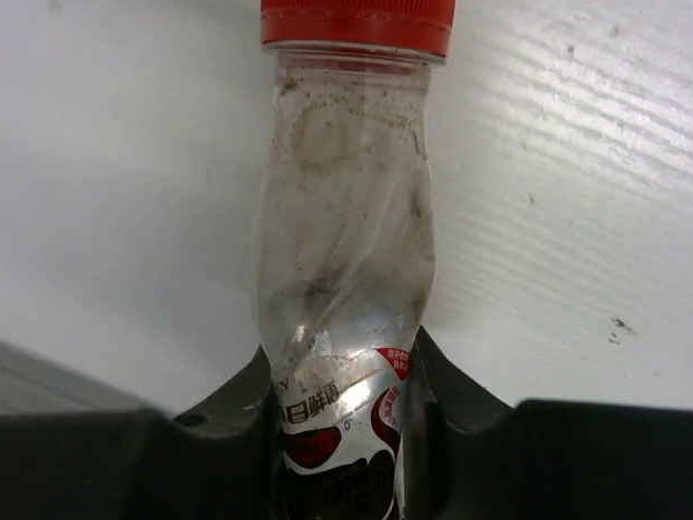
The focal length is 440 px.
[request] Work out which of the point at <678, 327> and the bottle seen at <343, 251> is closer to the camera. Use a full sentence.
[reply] Of the point at <678, 327> and the bottle seen at <343, 251>, nearest the camera position is the bottle seen at <343, 251>.
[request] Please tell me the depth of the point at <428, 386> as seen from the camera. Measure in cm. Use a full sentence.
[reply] From where the picture was taken, the point at <428, 386> is about 9.0cm away.
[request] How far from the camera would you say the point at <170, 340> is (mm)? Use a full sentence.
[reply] The point at <170, 340> sits 180mm from the camera.
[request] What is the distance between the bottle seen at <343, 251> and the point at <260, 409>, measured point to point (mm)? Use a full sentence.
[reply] The direct distance between the bottle seen at <343, 251> and the point at <260, 409> works out to 34mm.
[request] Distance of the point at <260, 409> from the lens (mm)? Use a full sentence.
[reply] In this image, the depth of the point at <260, 409> is roughly 78mm.
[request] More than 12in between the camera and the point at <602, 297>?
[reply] Nope.
